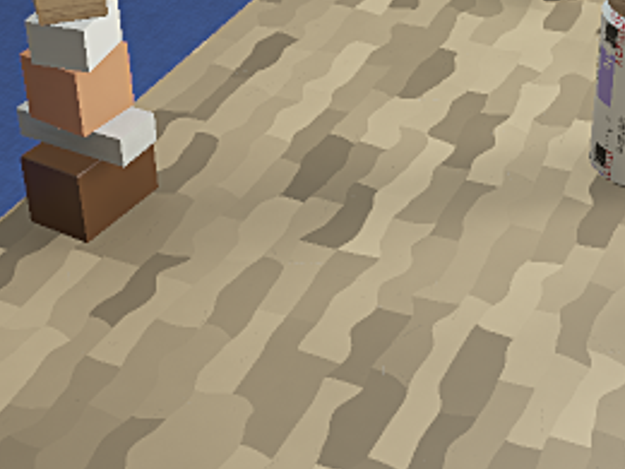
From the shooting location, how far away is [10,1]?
2867mm

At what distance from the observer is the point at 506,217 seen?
0.829 meters

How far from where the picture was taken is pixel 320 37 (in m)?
1.017

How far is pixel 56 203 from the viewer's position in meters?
0.820

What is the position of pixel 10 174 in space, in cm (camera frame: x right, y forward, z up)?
(-50.3, 235.9, 10.4)

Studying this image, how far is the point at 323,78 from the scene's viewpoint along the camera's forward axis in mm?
969

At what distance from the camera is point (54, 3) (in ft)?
2.461

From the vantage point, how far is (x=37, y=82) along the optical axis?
79.2 centimetres

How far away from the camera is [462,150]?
0.889 metres

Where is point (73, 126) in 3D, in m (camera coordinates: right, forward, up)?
(-0.135, 0.793, 0.062)

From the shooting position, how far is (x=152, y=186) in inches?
33.90
